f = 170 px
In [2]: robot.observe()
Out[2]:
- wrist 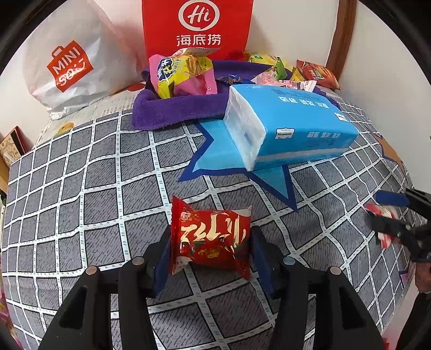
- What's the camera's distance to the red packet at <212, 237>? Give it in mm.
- I'd say 98 millimeters.
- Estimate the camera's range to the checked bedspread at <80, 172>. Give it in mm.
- Its depth is about 146 millimeters.
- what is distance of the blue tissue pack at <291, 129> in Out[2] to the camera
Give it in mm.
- Looks like 120 millimeters.
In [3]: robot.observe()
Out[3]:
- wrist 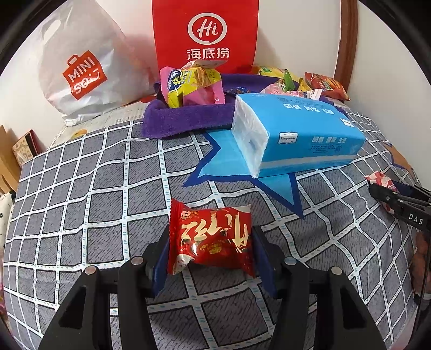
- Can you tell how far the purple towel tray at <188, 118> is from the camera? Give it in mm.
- Somewhere near 182 millimeters.
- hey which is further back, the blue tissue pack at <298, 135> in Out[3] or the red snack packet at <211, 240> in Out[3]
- The blue tissue pack is deeper.
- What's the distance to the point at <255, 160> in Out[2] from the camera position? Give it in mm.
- Its depth is about 144 millimeters.
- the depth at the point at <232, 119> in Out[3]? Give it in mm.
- Somewhere near 196 millimeters.
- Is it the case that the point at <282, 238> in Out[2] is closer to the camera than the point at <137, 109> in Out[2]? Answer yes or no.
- Yes
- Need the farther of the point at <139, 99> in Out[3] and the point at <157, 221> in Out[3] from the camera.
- The point at <139, 99> in Out[3], by depth.
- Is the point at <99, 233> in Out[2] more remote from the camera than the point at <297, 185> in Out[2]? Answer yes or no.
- No
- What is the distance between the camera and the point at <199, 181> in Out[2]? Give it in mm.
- Maybe 149 millimeters.
